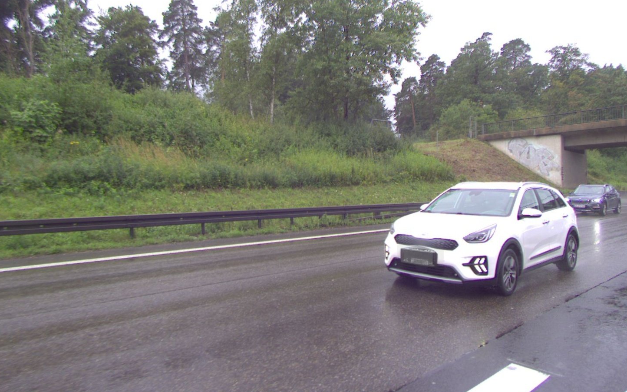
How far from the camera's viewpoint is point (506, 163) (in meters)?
35.1

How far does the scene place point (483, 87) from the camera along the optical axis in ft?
230

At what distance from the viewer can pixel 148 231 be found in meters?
11.3

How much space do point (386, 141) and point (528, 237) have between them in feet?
67.1

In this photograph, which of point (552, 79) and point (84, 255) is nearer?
point (84, 255)

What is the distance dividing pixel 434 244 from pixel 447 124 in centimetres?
6000

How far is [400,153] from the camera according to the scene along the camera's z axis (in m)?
25.9

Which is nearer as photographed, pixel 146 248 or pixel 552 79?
pixel 146 248

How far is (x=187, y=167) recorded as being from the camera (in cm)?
1530

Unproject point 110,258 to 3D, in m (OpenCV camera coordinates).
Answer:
(-4.02, 1.19, 8.36)

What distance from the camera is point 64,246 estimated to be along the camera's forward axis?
9.25 meters

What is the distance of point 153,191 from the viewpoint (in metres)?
13.7

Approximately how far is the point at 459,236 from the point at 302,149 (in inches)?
624

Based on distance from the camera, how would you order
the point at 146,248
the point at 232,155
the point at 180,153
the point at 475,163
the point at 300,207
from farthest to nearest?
the point at 475,163, the point at 232,155, the point at 180,153, the point at 300,207, the point at 146,248

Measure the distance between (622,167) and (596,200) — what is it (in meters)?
44.9

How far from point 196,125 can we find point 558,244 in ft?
50.9

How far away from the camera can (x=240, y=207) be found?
14514 millimetres

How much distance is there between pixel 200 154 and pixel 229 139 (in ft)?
6.18

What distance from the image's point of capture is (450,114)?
2418 inches

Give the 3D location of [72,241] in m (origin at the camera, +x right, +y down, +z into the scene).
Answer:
(-5.52, 1.00, 9.61)

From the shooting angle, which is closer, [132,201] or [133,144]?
[132,201]

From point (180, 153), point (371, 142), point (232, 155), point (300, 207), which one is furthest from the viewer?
point (371, 142)

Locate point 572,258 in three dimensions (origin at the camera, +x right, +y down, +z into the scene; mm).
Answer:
(4482, 1043, 7780)
